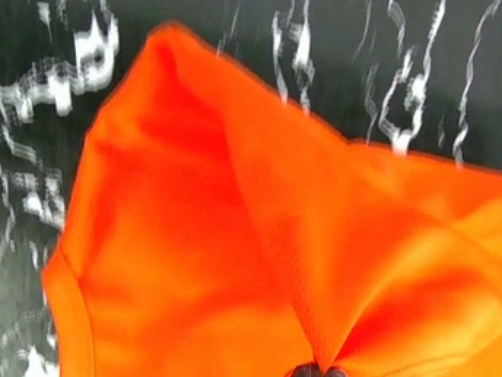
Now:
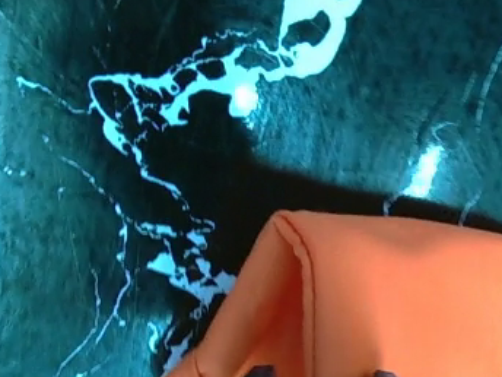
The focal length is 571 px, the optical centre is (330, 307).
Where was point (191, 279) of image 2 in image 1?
[53, 213]
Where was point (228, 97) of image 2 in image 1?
[54, 99]
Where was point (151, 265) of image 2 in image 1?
[25, 204]
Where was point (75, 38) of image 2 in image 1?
out of view
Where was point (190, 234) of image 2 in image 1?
[46, 182]
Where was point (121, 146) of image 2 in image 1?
out of view
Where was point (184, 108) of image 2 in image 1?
[29, 107]
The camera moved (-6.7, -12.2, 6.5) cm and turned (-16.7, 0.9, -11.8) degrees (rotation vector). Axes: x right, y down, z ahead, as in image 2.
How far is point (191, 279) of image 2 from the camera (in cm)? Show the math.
Match in image 1: (53, 213)
Lens distortion: small
Without the rotation = (53, 213) rotated by (16.7, -0.9, 11.8) degrees = (56, -38)
Parallax in y = -38 − 279 = -317 px
Pixels from centre = -38 − 307 = -345 px
Depth = (focal length × move down − pixels from centre × move ahead) / parallax = (571 × (-12.2) − (-345) × 6.5) / (-317) = (-6966.2 − (-2242.5)) / (-317) = -4723.7 / (-317) = 14.9 cm
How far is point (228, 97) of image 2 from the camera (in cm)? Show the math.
Match in image 1: (54, 99)
Lens distortion: small
Without the rotation = (54, 99) rotated by (16.7, -0.9, 11.8) degrees = (66, -190)
Parallax in y = -190 − 97 = -287 px
Pixels from centre = -190 − 307 = -497 px
Depth = (focal length × move down − pixels from centre × move ahead) / parallax = (571 × (-12.2) − (-497) × 6.5) / (-287) = (-6966.2 − (-3230.5)) / (-287) = -3735.7 / (-287) = 13.0 cm
